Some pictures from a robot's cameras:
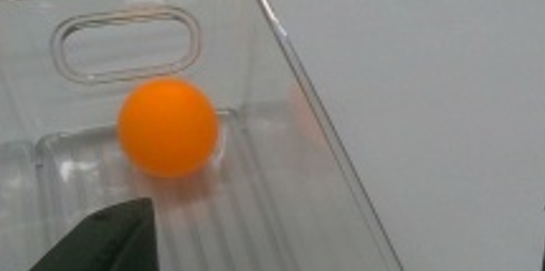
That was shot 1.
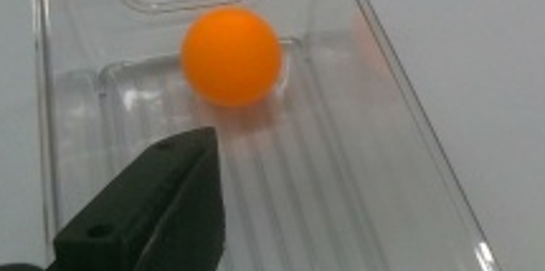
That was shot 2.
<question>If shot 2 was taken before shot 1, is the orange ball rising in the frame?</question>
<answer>No.</answer>
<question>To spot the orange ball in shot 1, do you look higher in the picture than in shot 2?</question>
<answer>No.</answer>
